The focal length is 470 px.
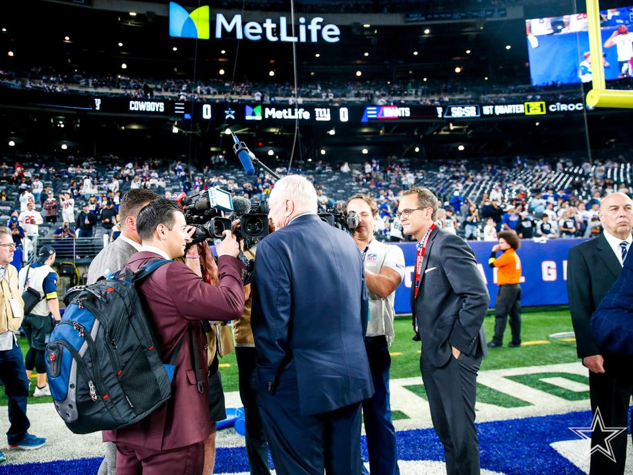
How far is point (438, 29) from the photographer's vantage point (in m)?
25.1

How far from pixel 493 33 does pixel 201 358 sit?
28.0 metres

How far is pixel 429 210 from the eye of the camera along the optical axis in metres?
3.00

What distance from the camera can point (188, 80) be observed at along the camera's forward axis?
1043 inches

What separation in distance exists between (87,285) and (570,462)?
3271 mm

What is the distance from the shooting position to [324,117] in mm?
21304

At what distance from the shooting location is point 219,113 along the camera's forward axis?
65.5 feet

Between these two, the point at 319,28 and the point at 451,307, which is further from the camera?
the point at 319,28

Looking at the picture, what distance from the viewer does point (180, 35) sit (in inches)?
790

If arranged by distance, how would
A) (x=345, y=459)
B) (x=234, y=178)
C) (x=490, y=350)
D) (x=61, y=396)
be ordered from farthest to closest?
1. (x=234, y=178)
2. (x=490, y=350)
3. (x=345, y=459)
4. (x=61, y=396)

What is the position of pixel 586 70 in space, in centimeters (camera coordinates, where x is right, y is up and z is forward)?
(902, 559, 1655)

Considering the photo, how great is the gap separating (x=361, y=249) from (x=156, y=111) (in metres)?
18.0

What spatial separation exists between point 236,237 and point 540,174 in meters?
23.9

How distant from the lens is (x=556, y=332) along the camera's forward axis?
8153 mm

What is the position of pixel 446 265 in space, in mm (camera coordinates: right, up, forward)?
(726, -158, 2730)

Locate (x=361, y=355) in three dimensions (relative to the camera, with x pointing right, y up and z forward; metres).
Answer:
(0.19, -0.52, 2.12)

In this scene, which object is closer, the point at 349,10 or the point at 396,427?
the point at 396,427

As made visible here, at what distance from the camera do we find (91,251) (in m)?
12.5

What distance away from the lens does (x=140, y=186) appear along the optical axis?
18632 millimetres

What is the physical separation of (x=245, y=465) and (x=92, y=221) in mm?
12695

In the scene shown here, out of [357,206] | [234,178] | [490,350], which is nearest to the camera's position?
[357,206]

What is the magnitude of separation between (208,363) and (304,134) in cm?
2326

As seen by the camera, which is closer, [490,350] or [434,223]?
[434,223]
